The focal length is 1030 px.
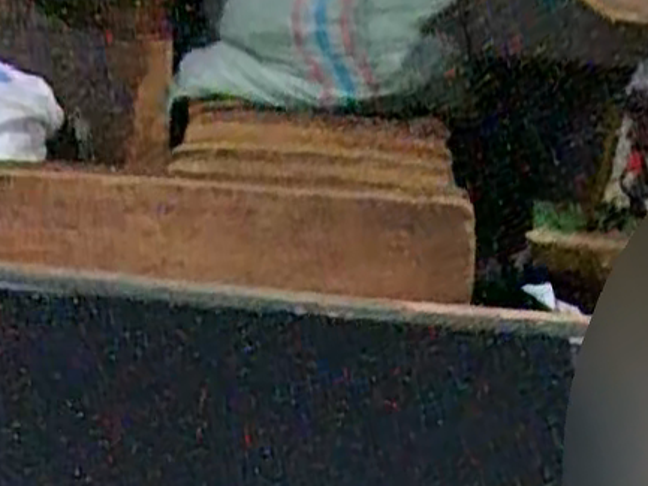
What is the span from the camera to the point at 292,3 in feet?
5.345

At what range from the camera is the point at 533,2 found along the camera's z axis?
175.6 cm

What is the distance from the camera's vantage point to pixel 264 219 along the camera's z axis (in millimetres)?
1684

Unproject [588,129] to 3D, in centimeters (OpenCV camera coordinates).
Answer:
(47.8, -20.5, 184.7)

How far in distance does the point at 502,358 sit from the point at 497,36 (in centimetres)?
93.1

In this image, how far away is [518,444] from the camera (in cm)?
111.1

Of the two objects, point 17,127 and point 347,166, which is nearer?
point 17,127

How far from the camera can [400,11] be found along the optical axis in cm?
175.5

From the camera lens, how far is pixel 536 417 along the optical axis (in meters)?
1.113

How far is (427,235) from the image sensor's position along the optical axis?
5.387 ft

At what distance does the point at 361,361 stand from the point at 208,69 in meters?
0.846

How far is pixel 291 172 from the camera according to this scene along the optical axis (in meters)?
1.713

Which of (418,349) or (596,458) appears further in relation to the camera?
(596,458)

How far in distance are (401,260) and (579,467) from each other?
0.652 metres

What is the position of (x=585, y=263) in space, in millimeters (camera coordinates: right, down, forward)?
(514, 41, 2010)

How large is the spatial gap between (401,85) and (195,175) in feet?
1.488

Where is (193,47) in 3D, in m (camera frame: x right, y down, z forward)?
(-0.230, -0.347, 1.813)

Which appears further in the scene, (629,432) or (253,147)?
(629,432)

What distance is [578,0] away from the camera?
168.1 cm

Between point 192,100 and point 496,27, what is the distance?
1.849 feet

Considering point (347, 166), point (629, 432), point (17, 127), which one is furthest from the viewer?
point (629, 432)

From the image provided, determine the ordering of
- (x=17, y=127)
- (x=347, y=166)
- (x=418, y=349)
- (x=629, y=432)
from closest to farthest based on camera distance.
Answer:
1. (x=418, y=349)
2. (x=17, y=127)
3. (x=347, y=166)
4. (x=629, y=432)

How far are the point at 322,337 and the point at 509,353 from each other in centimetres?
20.3
